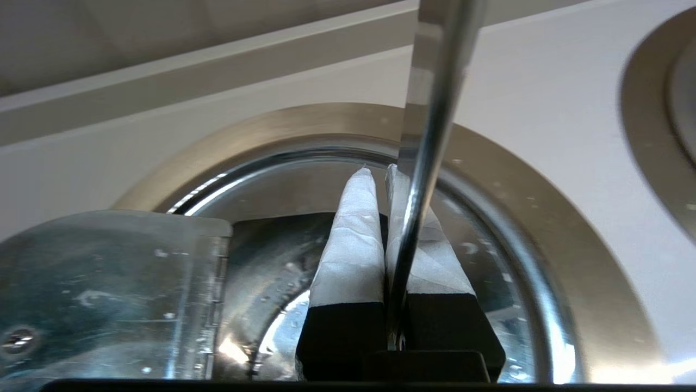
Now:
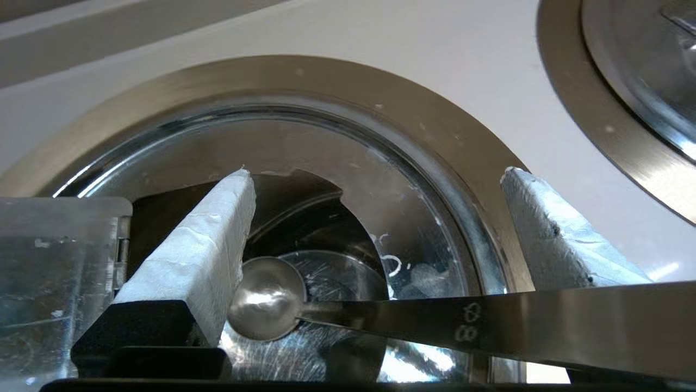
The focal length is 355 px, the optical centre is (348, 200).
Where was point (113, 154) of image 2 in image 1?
[218, 181]
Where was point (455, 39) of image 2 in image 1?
[533, 101]
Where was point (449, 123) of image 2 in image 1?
[523, 184]
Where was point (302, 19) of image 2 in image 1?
[388, 71]
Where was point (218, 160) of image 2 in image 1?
[307, 196]
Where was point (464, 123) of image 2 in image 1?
[538, 186]
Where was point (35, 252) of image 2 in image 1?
[156, 260]
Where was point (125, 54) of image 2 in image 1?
[232, 91]
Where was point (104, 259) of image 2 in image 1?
[206, 273]
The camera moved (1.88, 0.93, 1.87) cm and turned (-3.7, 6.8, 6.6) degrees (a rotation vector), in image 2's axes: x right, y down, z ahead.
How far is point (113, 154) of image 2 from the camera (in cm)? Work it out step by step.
Match in image 1: (218, 181)
Lens distortion: small
Corrected for the turn = (218, 181) rotated by (3.7, -6.8, -6.6) degrees = (164, 175)
Disparity in x = 164 - 113 = 51 px
Pixels from centre = 164 - 348 = -184 px
Depth = (focal length · move right - pixels from centre · move ahead) / disparity = (355 · 1.88 - (-184) · 1.87) / 51 = (667.4 - (-344.08)) / 51 = 1011.48 / 51 = 19.8 cm
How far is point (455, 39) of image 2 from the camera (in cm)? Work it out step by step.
Match in image 1: (533, 101)
Lens distortion: small
Corrected for the turn = (533, 101) rotated by (3.7, -6.8, -6.6) degrees = (472, 64)
Disparity in y = 64 - 39 = 25 px
Pixels from centre = 64 - 200 = -136 px
Depth = (focal length · move down - pixels from centre · move ahead) / disparity = (355 · 0.93 - (-136) · 1.87) / 25 = (330.15 - (-254.32)) / 25 = 584.47 / 25 = 23.4 cm
